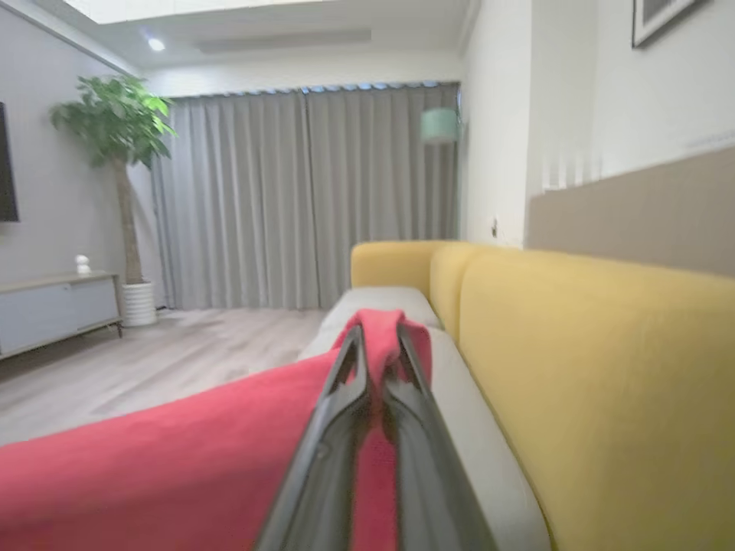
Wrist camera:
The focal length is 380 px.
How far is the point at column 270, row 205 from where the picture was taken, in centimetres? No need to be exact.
364

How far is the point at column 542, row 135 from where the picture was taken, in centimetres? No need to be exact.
162

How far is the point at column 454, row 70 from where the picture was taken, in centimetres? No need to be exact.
333

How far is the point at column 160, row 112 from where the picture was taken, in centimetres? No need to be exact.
318

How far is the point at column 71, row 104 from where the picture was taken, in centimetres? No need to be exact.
269

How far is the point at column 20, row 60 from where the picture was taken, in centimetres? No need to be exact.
243

